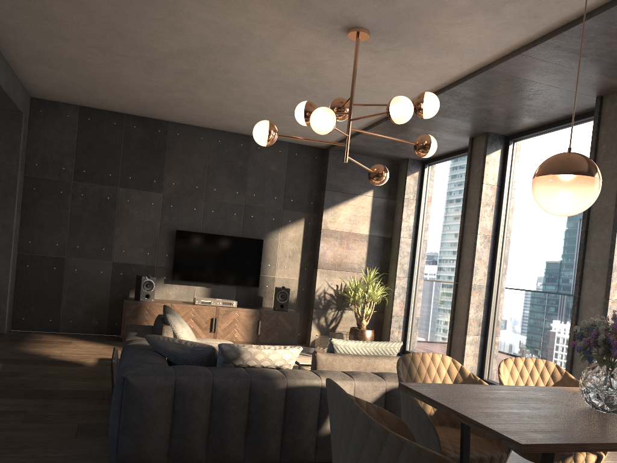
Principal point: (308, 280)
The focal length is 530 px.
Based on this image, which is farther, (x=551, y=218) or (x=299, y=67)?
(x=551, y=218)

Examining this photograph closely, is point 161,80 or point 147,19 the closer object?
point 147,19

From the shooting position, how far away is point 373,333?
788cm

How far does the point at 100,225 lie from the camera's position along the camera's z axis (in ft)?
23.8

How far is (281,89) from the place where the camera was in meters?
5.62

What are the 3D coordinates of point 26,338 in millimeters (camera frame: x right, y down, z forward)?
(-3470, 715, 6540)

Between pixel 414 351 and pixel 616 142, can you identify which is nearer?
pixel 616 142

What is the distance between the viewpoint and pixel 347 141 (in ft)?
13.4

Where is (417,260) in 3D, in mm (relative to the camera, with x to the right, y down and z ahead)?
(1672, -299, 8137)

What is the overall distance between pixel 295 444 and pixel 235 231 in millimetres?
5153

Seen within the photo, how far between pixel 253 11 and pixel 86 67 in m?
2.52

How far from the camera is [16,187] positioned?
6.65 metres

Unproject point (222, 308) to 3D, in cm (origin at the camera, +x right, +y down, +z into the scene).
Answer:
(-118, 39, 731)

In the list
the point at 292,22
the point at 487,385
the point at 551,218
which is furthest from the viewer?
the point at 551,218

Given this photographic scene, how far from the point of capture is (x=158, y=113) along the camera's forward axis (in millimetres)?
7111

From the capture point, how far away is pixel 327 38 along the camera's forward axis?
4.26m

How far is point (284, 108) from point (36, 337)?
4.17 m

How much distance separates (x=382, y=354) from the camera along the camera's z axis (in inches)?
142

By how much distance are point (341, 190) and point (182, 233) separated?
246cm

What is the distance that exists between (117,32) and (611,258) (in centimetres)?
462

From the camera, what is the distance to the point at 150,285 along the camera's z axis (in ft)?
23.2

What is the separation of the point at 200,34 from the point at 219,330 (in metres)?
3.99

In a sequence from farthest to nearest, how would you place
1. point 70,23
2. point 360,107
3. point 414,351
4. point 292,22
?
point 414,351 > point 360,107 > point 70,23 > point 292,22
